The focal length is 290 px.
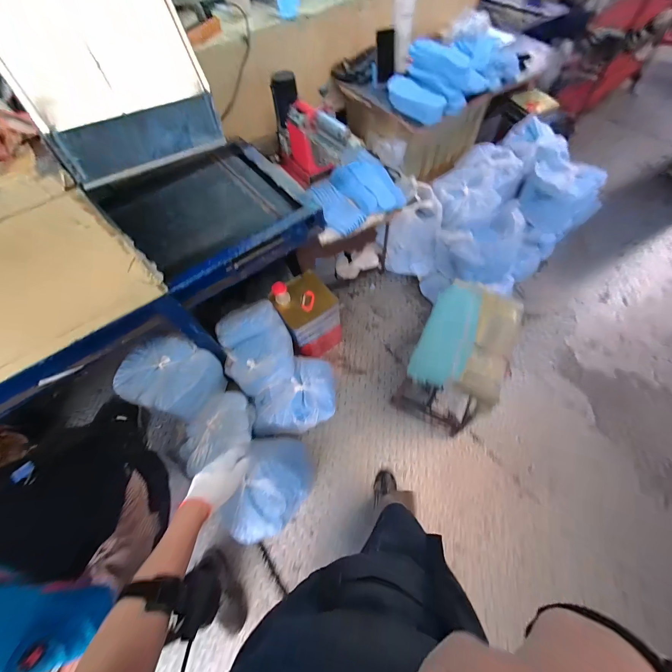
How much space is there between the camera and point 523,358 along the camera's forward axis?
1399 millimetres

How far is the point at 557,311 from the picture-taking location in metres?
1.48

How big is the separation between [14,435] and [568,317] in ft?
8.46

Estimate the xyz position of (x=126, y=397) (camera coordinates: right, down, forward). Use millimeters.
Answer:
(-688, 200, 950)

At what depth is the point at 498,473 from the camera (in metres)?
1.19

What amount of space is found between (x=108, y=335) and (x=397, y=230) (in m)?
1.23

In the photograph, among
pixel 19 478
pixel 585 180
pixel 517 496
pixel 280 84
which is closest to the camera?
pixel 19 478

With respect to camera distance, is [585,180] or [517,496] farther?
[585,180]

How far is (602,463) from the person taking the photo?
1205 mm

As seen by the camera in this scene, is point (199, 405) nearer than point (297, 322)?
Yes

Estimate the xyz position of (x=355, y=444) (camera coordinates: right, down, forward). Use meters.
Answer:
(0.084, 0.476, 1.269)

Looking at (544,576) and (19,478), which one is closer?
(19,478)

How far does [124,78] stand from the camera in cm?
51.9

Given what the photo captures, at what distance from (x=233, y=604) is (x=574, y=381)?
166.0 cm

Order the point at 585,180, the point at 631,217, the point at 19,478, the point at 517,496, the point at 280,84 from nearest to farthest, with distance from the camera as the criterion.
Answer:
the point at 19,478 < the point at 280,84 < the point at 517,496 < the point at 585,180 < the point at 631,217

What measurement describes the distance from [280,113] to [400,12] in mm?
551

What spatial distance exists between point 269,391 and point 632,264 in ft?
6.72

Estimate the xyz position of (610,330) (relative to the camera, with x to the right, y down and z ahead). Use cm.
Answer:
(133.9, -2.5, 141.4)

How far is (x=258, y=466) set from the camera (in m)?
1.02

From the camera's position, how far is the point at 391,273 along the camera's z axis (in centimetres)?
168.8

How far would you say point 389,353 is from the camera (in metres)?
1.46

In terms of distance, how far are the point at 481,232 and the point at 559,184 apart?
460 mm

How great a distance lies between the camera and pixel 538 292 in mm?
1513
